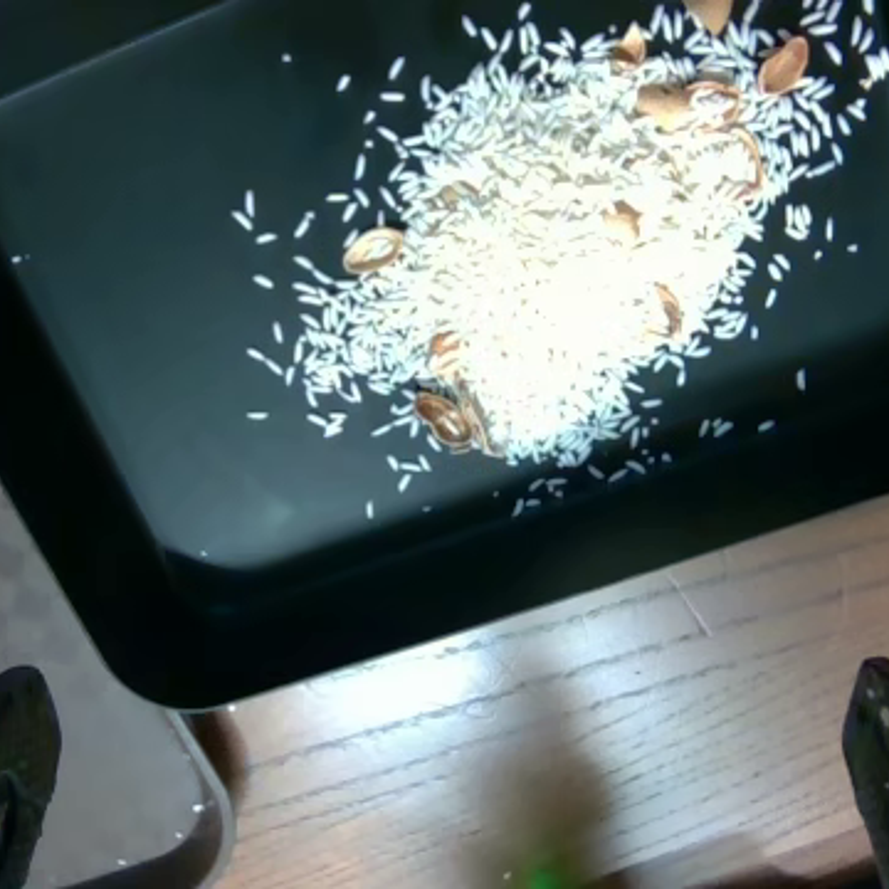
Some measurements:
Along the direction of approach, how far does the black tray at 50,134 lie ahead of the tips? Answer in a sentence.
The forward offset of the black tray at 50,134 from the gripper's fingertips along the tool axis is 6.4 inches.
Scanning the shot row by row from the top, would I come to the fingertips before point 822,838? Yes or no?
Yes.
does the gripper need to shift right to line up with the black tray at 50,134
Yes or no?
No
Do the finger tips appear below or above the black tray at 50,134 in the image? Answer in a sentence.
The finger tips appear below the black tray at 50,134 in the image.
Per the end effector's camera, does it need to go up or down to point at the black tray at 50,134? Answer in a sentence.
To point straight at the black tray at 50,134, the robot's hand shifts in its camera picture up.
